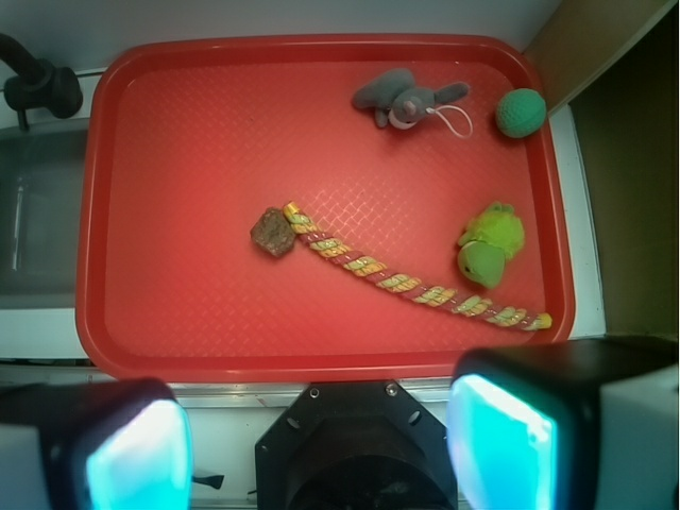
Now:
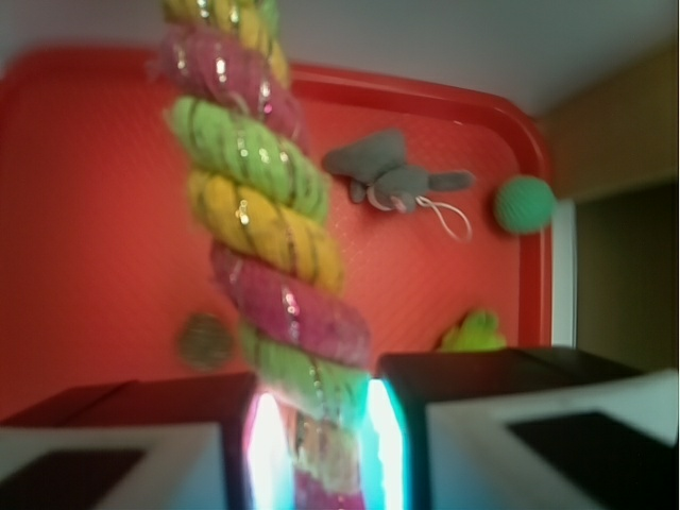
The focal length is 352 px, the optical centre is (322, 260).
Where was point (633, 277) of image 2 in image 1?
[629, 154]
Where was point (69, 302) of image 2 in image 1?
[172, 224]
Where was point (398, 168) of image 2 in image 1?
[409, 89]
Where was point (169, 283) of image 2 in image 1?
[245, 203]
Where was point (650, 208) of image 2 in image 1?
[627, 93]
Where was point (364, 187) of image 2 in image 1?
[386, 112]
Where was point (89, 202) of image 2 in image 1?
[184, 151]
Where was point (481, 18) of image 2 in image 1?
out of view
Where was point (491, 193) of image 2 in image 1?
[493, 111]
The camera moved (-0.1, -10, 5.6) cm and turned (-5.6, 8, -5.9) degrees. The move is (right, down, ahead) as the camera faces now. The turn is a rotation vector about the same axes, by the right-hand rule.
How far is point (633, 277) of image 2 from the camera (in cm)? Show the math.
In image 1: (629, 154)
Lens distortion: too large to triangulate
Depth by eye ≈ 22.8 cm
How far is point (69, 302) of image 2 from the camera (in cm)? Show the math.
In image 1: (172, 224)
Lens distortion: too large to triangulate
Depth by eye ≈ 21.6 cm
